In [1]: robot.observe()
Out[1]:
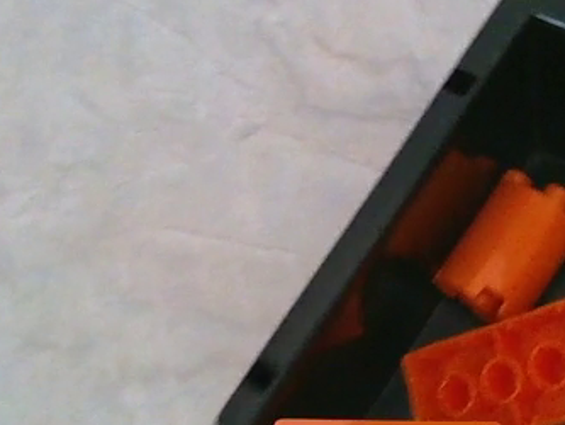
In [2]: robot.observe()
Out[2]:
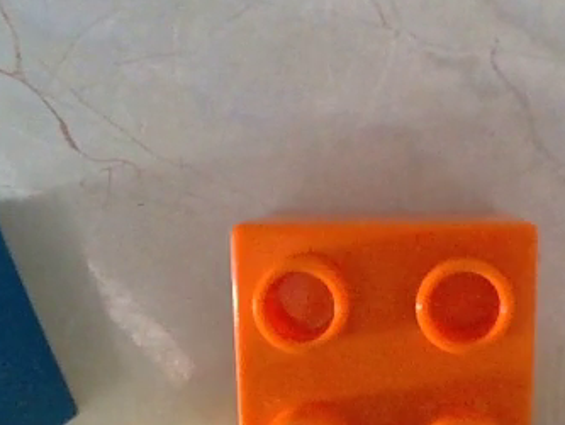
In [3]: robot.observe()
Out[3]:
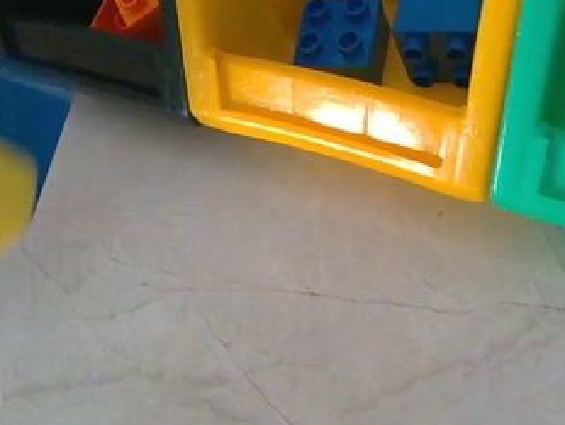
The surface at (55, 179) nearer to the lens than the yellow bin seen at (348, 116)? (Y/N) N
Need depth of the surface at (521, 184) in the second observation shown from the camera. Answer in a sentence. It's roughly 83 millimetres from the lens.
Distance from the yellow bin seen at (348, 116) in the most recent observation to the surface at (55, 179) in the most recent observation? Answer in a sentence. I get 166 millimetres.
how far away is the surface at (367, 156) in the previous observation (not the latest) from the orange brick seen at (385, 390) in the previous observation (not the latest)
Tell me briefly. roughly 31 millimetres
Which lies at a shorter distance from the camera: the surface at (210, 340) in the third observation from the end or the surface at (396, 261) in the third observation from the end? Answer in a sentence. The surface at (396, 261) in the third observation from the end is closest.
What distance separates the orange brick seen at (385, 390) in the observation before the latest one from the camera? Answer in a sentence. It's roughly 68 millimetres from the lens.
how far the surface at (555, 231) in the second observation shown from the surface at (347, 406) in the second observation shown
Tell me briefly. Around 36 millimetres, point to point.
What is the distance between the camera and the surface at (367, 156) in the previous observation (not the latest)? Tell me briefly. Close to 86 millimetres.
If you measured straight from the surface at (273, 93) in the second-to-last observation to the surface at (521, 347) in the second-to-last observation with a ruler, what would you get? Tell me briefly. About 44 millimetres, straight-line.
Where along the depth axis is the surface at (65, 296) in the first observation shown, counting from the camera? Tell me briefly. 294 millimetres from the camera.
